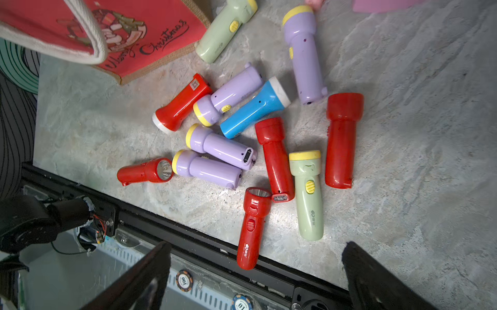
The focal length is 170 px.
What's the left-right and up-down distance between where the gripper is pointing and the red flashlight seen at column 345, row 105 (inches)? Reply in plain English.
4.7 in to the right and 1.5 in up in the tool frame.
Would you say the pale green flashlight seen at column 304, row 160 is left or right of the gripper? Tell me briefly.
The pale green flashlight seen at column 304, row 160? right.
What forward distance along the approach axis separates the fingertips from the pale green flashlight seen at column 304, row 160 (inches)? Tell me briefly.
Roughly 6.0 in.
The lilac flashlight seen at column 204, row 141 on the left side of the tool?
yes
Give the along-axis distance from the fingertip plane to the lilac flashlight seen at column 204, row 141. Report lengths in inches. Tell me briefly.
8.3 in more.
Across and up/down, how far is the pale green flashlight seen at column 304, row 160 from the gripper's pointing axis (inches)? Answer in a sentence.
In the tool frame, pointing the fingers straight at the pale green flashlight seen at column 304, row 160 calls for a shift of 2.8 in to the right and 1.2 in down.
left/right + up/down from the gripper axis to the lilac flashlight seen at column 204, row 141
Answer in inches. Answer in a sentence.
Aligning the claw with the lilac flashlight seen at column 204, row 141 in the gripper frame takes 3.3 in to the left and 1.1 in down.
